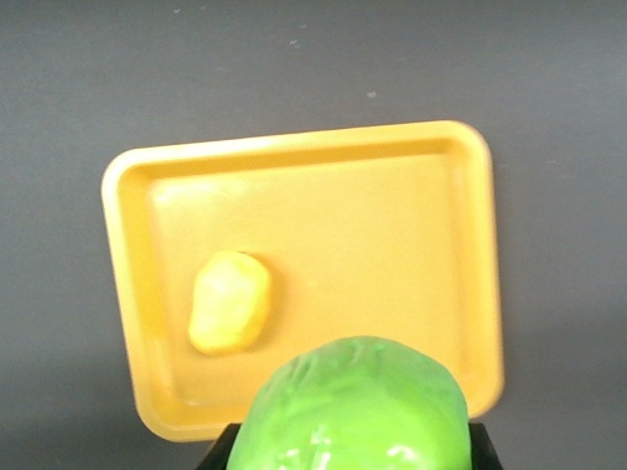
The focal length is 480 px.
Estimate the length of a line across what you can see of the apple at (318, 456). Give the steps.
Real size ~ 6.3 cm
Endpoints: (229, 456), (471, 456)
Apparent size = 471 - 229 = 242 px
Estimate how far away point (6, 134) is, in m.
0.421
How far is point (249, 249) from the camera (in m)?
0.436
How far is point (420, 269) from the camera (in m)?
0.439
